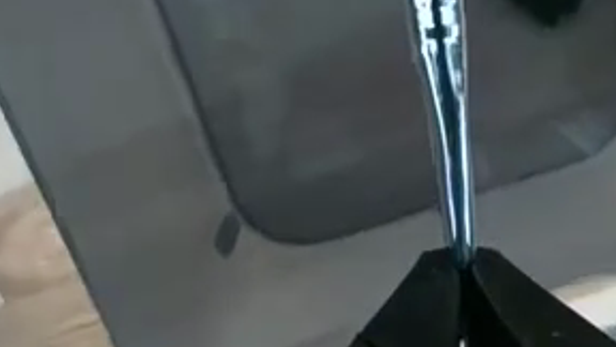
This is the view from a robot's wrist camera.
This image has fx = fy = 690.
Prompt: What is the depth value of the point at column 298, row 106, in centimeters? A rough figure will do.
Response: 19 cm

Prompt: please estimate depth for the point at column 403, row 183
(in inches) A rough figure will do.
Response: 8 in

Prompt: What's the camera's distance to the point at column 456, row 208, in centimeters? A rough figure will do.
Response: 10 cm

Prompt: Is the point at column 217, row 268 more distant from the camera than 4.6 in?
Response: yes

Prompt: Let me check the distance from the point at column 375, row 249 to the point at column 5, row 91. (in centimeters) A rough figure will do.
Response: 11 cm

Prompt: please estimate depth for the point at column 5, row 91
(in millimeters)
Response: 194 mm

